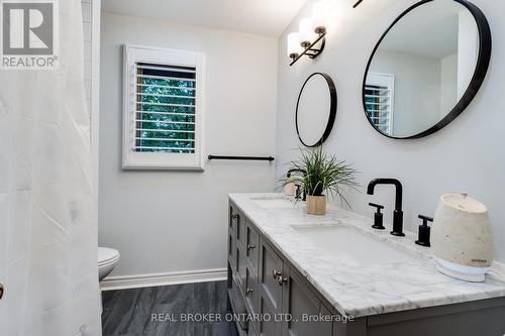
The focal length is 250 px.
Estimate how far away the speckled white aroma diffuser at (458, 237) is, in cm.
61.8
